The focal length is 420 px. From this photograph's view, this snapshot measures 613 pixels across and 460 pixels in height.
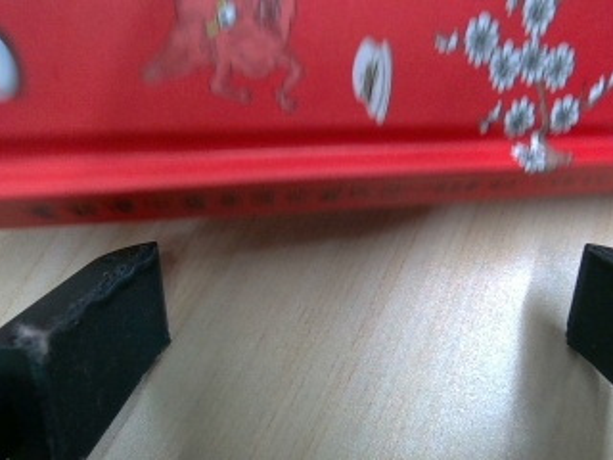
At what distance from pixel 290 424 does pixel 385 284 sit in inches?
1.48

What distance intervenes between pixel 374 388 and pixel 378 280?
0.081 feet

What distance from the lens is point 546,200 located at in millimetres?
107

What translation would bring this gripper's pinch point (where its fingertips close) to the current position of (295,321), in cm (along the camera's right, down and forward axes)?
(-1.9, 1.5, -1.5)

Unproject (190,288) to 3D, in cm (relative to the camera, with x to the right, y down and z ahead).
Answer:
(-2.8, 1.4, 10.1)

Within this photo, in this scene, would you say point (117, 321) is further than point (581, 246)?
No

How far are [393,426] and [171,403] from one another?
1.86 inches

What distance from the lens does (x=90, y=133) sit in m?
0.07

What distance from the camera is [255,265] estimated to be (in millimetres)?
103

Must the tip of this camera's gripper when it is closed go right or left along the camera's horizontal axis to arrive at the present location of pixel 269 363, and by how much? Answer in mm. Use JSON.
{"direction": "left", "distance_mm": 25}

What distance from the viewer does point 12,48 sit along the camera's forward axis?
6.6cm

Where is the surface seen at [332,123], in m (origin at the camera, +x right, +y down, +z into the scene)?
(0.005, -0.019, 0.073)

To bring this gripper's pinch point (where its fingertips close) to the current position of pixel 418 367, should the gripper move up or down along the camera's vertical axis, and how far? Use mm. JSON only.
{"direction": "down", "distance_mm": 24}

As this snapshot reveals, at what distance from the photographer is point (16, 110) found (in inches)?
2.51

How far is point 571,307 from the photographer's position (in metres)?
0.09

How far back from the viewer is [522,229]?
0.10 meters

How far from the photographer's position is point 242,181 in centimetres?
7.0

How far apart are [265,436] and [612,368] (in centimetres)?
6.9

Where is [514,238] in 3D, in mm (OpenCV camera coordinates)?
(53, 2, 103)

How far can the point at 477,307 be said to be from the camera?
9.5cm

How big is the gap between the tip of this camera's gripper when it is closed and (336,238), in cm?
1.2

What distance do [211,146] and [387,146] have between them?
31 millimetres

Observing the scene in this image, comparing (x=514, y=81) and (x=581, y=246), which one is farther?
(x=581, y=246)

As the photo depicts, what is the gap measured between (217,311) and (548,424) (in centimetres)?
7.6
